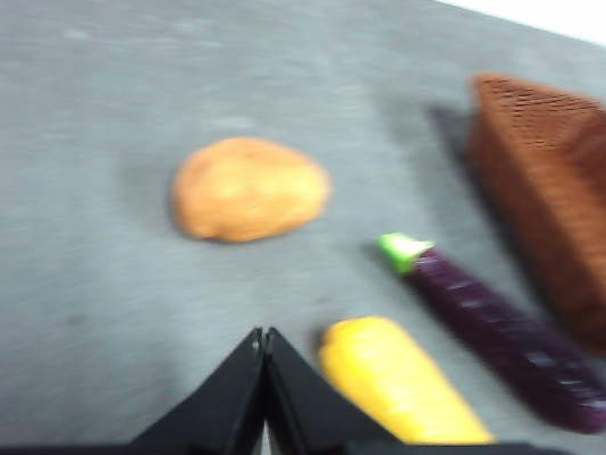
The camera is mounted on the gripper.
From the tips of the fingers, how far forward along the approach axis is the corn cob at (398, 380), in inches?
4.1 inches.
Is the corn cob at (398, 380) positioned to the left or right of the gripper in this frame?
Right.
